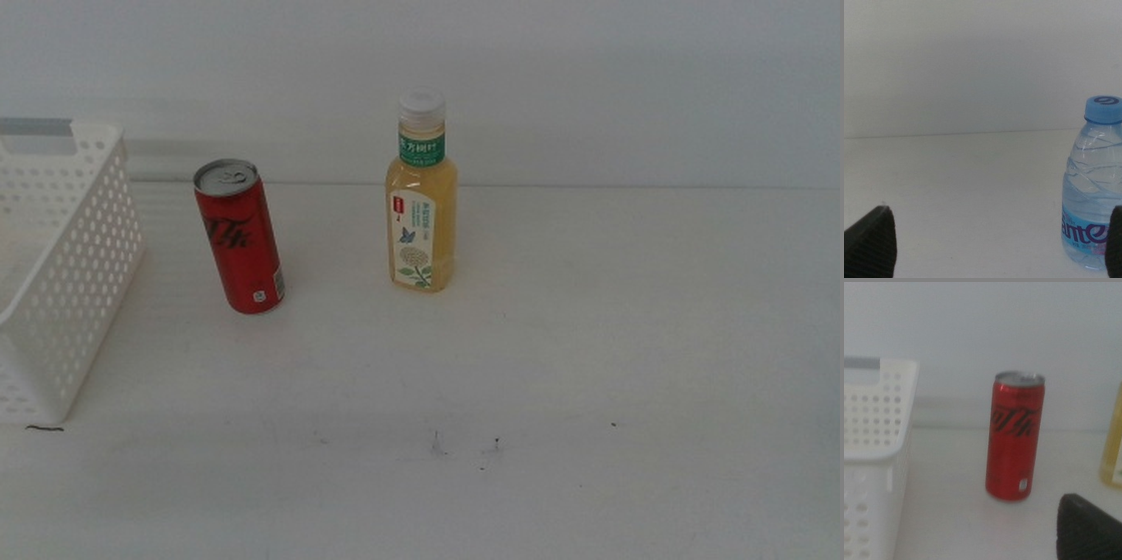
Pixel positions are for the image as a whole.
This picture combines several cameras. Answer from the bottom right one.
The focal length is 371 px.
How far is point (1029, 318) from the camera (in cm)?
56.1
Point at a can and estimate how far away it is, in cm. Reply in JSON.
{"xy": [1014, 436], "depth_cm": 40.1}
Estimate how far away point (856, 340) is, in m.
0.58
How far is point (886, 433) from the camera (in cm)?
51.8
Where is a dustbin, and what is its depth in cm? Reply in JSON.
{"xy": [859, 438], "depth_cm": 52.2}
